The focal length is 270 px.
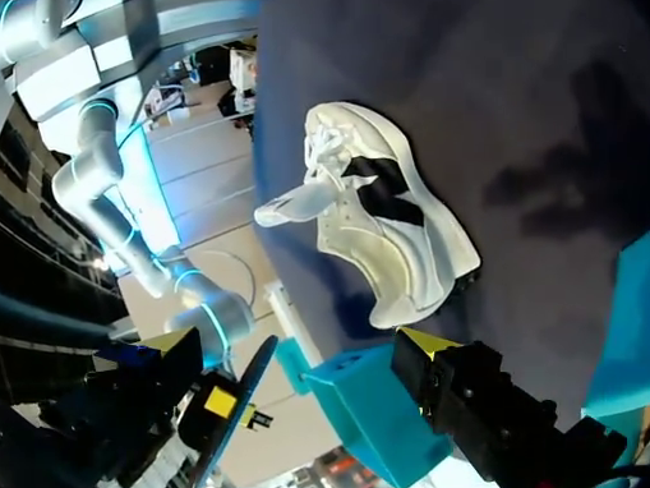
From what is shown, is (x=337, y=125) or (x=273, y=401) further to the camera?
(x=273, y=401)

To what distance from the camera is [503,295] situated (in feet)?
0.778

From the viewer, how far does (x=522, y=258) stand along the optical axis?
0.204 metres

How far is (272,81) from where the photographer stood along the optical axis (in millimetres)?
475

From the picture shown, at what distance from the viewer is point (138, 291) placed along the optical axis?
1.901 meters

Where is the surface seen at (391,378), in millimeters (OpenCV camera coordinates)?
(125, 245, 439)

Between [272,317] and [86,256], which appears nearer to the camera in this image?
[272,317]

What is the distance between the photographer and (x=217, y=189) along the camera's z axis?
249.2 centimetres

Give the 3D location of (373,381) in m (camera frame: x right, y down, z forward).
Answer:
(0.090, 0.242, 0.430)

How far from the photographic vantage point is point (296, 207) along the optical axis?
24.2 cm

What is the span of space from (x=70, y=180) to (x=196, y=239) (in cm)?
188.8

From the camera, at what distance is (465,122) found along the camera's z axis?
204mm

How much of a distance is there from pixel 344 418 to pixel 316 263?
1.609 ft

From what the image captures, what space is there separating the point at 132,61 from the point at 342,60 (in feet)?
1.815

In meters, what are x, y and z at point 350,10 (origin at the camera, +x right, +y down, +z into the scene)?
(0.040, -0.277, 0.233)

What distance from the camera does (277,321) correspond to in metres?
2.241

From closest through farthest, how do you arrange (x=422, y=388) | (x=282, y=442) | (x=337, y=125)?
(x=422, y=388) < (x=337, y=125) < (x=282, y=442)

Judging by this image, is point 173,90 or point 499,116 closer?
point 499,116

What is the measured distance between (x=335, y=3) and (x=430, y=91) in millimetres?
181

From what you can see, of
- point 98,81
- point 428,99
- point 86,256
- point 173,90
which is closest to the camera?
point 428,99

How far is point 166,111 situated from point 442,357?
3.498 m

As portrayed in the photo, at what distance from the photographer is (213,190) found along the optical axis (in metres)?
2.475

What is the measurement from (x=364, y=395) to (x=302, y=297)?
553 millimetres
